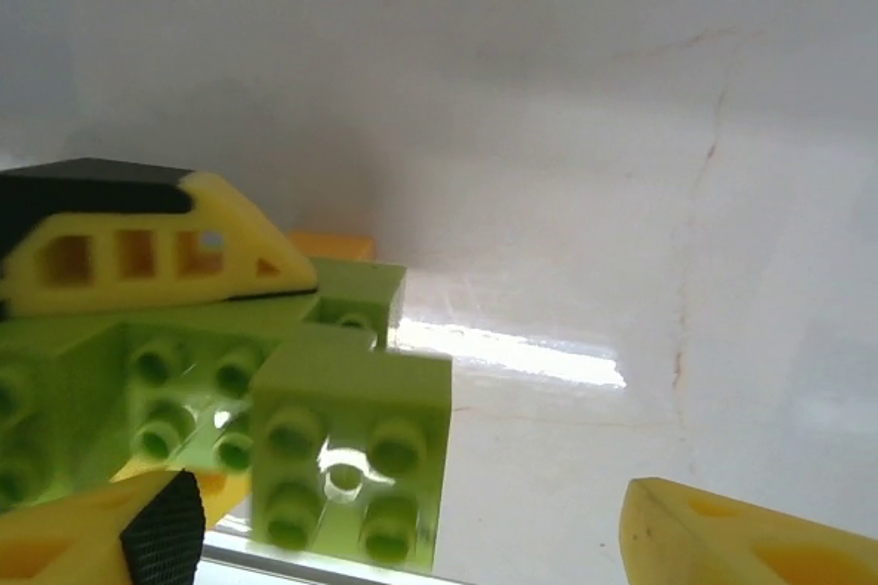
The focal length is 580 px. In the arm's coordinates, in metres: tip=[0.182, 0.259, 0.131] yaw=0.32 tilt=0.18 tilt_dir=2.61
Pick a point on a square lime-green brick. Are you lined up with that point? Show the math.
Square lime-green brick: at (350, 422)
Going straight down, the gripper lands at: (410, 497)
Offset right in the image ~ -0.011 m
Offset up in the image ~ 0.012 m
Image right, in the arm's axes = (cos(yaw), sin(yaw)) = (cos(0.32), sin(0.32)) = (0.949, 0.315)
Image up, in the arm's axes = (-sin(yaw), cos(yaw)) = (-0.315, 0.949)
Move = offset right * image right + offset up * image up = -0.011 * (0.949, 0.315) + 0.012 * (-0.315, 0.949) = (-0.014, 0.008) m
New position = tip + move = (0.182, 0.259) + (-0.014, 0.008) = (0.168, 0.267) m
Length of the move = sqrt((-0.014)**2 + 0.008**2) = 0.016 m
Lined up (within 0.02 m)? 0.016 < 0.02, so yes
